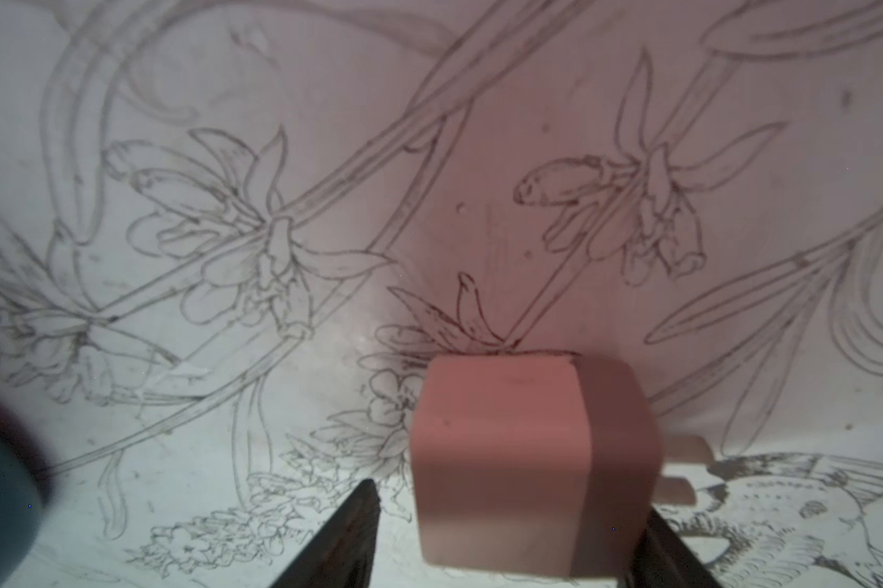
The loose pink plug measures four centimetres across.
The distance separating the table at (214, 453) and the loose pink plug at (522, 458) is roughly nine centimetres.
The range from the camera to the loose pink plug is six centimetres.
